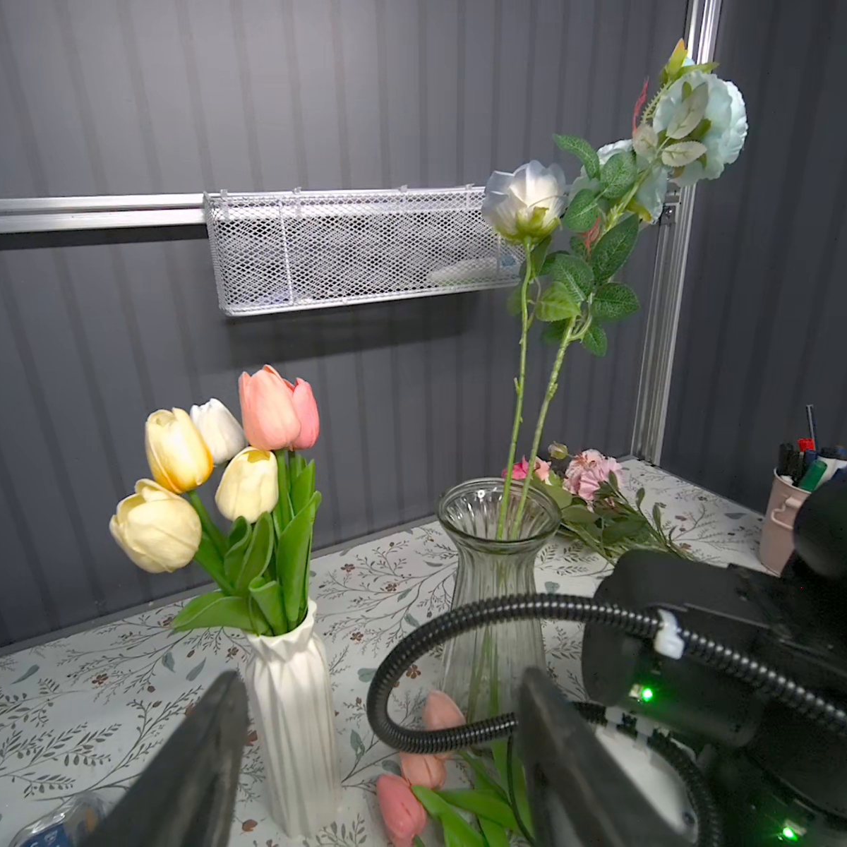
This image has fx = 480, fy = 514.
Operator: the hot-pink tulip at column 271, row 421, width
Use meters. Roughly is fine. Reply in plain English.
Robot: The estimated width of the hot-pink tulip at column 271, row 421 is 0.03m.
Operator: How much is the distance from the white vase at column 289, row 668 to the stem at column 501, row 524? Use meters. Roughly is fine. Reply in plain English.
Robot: From the white vase at column 289, row 668 to the stem at column 501, row 524 it is 0.20m.
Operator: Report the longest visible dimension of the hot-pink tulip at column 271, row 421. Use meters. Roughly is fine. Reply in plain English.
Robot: The estimate for the length of the hot-pink tulip at column 271, row 421 is 0.04m.
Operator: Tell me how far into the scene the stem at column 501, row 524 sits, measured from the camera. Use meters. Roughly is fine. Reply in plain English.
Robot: In camera coordinates, the stem at column 501, row 524 has a depth of 0.41m.
